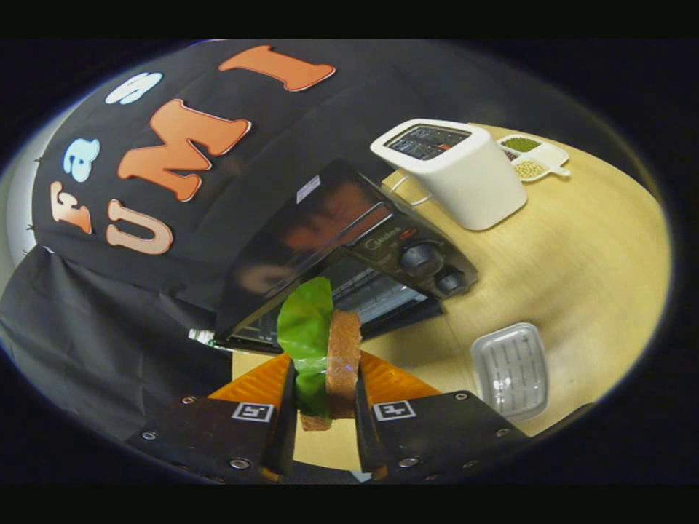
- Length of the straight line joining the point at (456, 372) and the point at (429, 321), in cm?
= 9.1
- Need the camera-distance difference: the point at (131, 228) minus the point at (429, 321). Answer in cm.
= 21.0
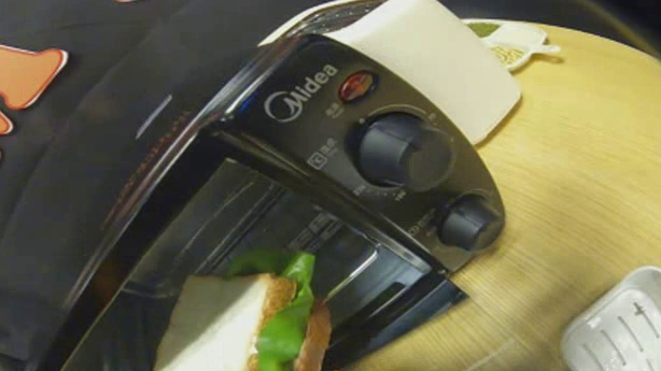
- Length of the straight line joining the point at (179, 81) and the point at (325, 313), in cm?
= 42.3
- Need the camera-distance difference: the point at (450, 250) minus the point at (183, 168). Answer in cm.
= 7.5
